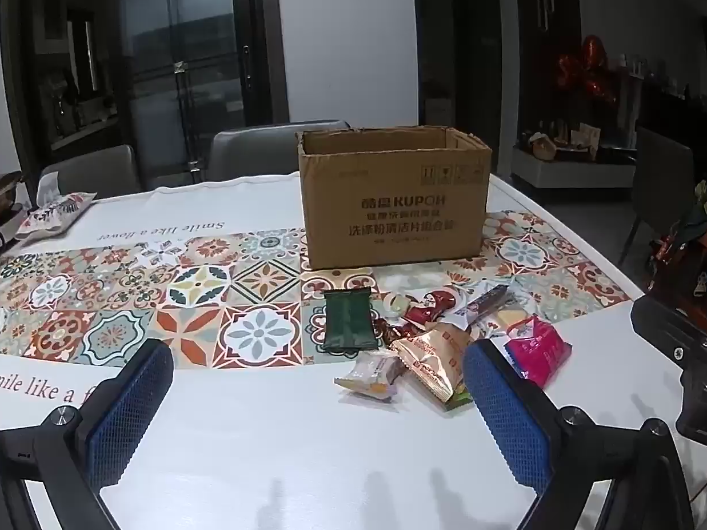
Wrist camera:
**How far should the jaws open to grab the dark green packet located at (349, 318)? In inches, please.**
Around 1.9in

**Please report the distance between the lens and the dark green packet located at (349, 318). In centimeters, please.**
Around 35.1cm

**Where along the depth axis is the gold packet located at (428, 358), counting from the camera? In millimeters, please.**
Around 262mm

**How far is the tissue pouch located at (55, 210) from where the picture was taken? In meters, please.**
Around 0.618m

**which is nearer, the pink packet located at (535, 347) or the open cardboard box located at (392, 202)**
The pink packet

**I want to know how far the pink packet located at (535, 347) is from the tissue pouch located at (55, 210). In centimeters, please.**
Around 86.6cm

